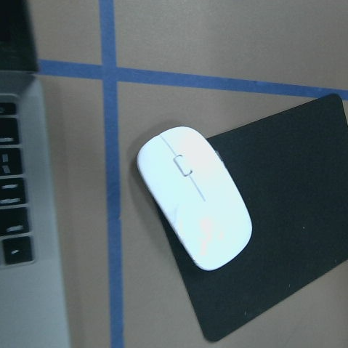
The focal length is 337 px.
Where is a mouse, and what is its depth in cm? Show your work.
Location: (195, 197)
Opposite edges: (160, 134), (235, 257)
Size in pixels = √((235 - 160)² + (257 - 134)²) = 144 px
Actual size ≈ 11.1 cm
Depth = focal length · actual size / size in pixels = 337 · 11.1 / 144 = 26.0 cm
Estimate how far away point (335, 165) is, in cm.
33.2
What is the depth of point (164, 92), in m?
0.257
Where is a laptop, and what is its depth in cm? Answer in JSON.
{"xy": [8, 218], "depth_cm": 21.0}
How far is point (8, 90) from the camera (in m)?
0.206
